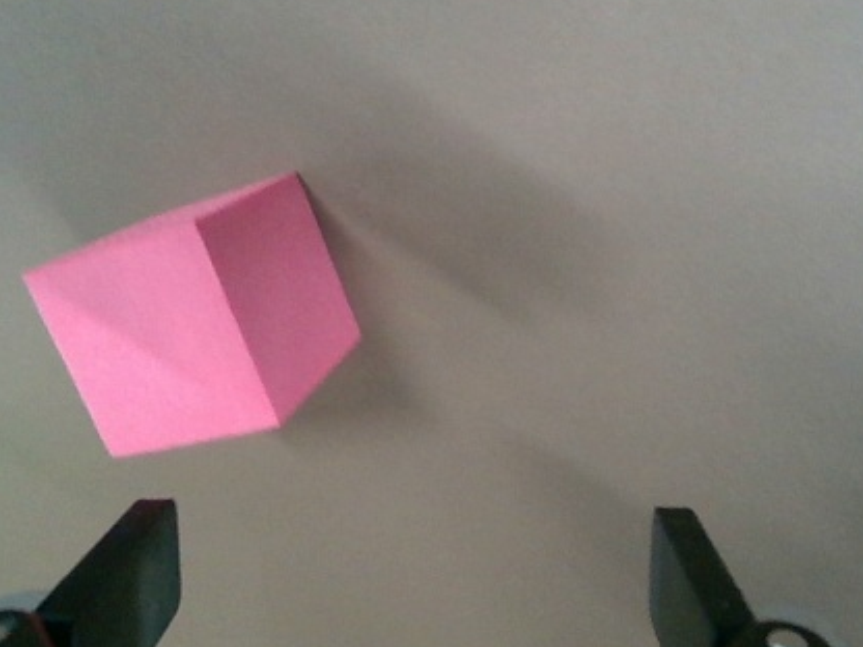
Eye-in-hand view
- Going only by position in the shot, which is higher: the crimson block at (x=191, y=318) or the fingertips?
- The crimson block at (x=191, y=318) is higher in the shot.
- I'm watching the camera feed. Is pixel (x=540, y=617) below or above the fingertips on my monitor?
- In the image, pixel (x=540, y=617) is below the fingertips.
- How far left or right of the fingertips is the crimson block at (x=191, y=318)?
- Roughly 6.2 centimeters left for the crimson block at (x=191, y=318).
